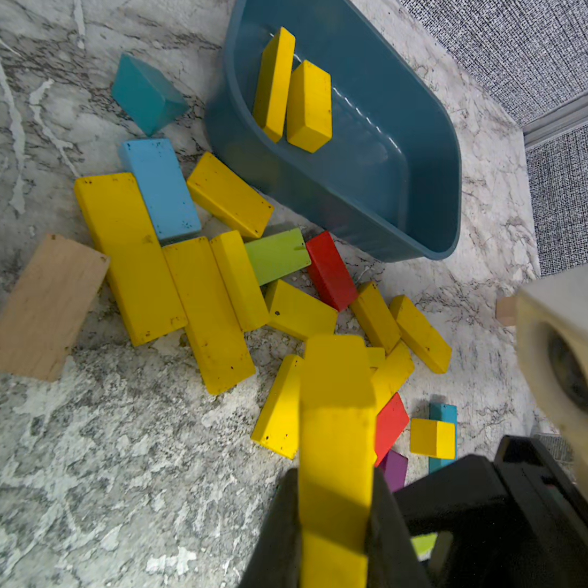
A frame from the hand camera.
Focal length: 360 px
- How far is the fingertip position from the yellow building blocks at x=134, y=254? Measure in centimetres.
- 16.0 cm.
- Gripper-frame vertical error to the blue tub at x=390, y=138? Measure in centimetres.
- Move 4.2 cm up.
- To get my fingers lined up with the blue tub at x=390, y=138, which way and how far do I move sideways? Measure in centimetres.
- Looks like 7.0 cm right.
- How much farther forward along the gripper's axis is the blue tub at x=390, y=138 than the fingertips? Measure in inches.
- Estimated 13.7 in.
